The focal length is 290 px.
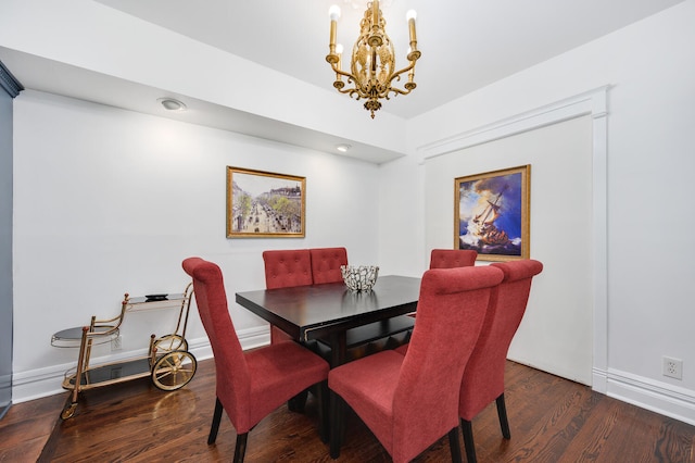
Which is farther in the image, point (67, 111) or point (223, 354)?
point (67, 111)

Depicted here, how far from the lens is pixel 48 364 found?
2.19 metres

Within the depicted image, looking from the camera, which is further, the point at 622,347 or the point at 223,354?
the point at 622,347

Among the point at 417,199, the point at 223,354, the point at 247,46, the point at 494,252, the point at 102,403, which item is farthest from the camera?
the point at 417,199

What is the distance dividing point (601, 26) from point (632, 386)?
2.69 m

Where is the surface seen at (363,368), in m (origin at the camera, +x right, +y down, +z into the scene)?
(0.08, 0.72, 1.50)

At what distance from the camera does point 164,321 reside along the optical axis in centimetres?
264

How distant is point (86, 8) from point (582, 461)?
161 inches

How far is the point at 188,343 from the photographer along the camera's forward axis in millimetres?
2752

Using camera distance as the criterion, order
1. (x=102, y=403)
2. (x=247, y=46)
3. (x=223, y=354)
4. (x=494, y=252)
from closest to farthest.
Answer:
(x=223, y=354) < (x=102, y=403) < (x=247, y=46) < (x=494, y=252)

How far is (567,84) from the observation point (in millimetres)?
2465

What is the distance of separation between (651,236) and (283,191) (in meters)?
3.23

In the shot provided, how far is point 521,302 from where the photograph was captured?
1.49 m

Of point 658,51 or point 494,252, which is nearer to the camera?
point 658,51

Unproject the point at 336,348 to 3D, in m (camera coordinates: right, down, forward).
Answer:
(-0.07, 0.67, 1.64)

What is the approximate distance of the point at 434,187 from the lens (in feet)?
11.7

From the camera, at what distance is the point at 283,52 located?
2.53m

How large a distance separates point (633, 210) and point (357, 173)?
2.87 m

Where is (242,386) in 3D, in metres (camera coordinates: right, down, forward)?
(-0.50, 0.73, 1.36)

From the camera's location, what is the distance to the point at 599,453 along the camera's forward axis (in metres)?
1.58

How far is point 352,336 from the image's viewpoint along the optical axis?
1.96 meters

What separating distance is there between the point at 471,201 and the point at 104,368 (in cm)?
366

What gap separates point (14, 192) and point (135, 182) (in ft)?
2.39
